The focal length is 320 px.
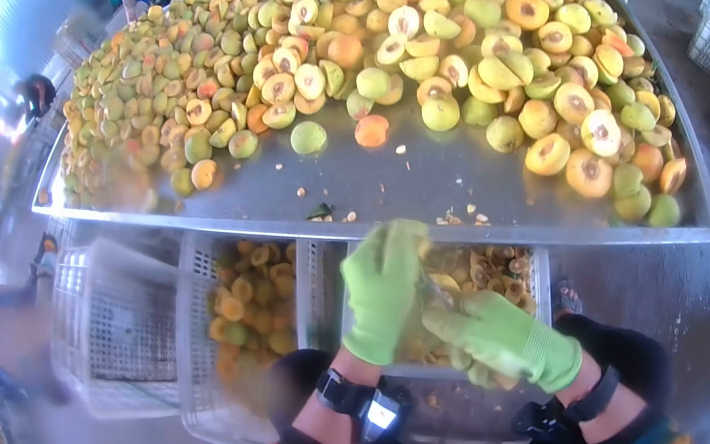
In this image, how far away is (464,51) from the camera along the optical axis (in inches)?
18.65

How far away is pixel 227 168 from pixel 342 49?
30.9 cm

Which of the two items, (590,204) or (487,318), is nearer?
(487,318)

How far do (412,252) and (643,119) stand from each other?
439 mm

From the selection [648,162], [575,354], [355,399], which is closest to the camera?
[575,354]

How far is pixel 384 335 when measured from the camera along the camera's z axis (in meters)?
0.274

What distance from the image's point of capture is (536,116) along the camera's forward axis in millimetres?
391

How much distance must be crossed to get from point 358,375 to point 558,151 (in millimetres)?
373

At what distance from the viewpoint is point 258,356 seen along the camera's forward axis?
709 mm

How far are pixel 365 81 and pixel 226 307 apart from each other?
56.4 cm

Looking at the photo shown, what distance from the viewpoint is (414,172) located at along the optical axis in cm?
47.2

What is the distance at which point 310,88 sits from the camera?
1.748 ft

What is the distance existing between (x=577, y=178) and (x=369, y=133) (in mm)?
326

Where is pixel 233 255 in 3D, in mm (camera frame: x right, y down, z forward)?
(-326, 89, 812)

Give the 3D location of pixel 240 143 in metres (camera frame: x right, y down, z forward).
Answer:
(-0.216, -0.141, 0.559)

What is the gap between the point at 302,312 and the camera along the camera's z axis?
23.05 inches

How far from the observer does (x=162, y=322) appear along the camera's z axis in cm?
87.0

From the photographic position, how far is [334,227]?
419 millimetres

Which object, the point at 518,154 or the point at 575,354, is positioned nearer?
the point at 575,354

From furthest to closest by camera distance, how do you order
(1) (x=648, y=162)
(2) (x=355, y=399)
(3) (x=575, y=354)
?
(1) (x=648, y=162) → (2) (x=355, y=399) → (3) (x=575, y=354)

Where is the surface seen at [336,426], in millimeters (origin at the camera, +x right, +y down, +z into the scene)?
(-27, 196, 267)

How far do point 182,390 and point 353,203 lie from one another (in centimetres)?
60.3
